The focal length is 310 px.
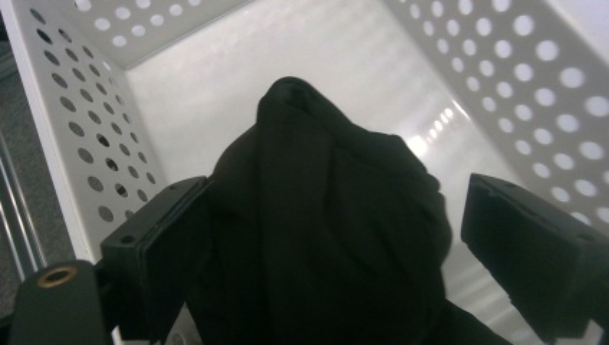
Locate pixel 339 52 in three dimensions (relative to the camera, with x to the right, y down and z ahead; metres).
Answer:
(0.024, -0.084, 0.218)

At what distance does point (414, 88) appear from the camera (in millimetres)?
206

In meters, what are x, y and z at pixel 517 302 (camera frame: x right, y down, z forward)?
(0.053, 0.033, 0.078)

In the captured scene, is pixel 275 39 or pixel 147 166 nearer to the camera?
pixel 147 166

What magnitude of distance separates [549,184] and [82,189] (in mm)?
224

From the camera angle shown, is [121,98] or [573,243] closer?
[573,243]

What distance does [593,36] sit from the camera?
0.383 ft

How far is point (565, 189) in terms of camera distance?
157 mm

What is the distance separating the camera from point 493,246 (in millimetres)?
86

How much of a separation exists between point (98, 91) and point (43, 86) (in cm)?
4.4

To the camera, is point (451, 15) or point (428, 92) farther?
point (428, 92)

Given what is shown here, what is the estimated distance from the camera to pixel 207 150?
0.694ft

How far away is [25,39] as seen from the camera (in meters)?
0.14

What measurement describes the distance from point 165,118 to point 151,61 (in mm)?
49

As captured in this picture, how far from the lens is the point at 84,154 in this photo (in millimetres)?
140

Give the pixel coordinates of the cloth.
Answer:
(323,237)

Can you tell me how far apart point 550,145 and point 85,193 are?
0.21 m

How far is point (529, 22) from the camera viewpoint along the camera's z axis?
13.2cm
